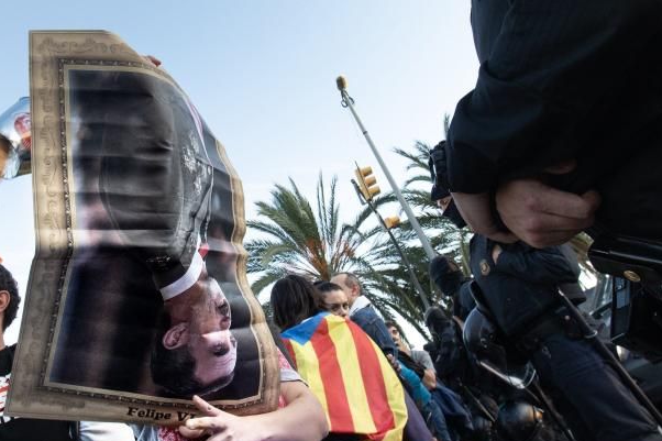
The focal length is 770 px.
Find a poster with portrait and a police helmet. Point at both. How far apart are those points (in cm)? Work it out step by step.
Poster with portrait: at (132, 249), depth ≈ 132.7 cm
Police helmet: at (526, 429), depth ≈ 300.4 cm
Difference across the image ≈ 139.5 cm
Depth difference = 300.4 − 132.7 = 167.7 cm
Straight-line distance = √(difference across the image² + depth difference²) = √(139.5² + 167.7²) = 218.1 cm
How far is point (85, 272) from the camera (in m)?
1.26
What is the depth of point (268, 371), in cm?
150.4
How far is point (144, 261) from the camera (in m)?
1.34
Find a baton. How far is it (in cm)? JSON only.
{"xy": [633, 387], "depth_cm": 219.9}
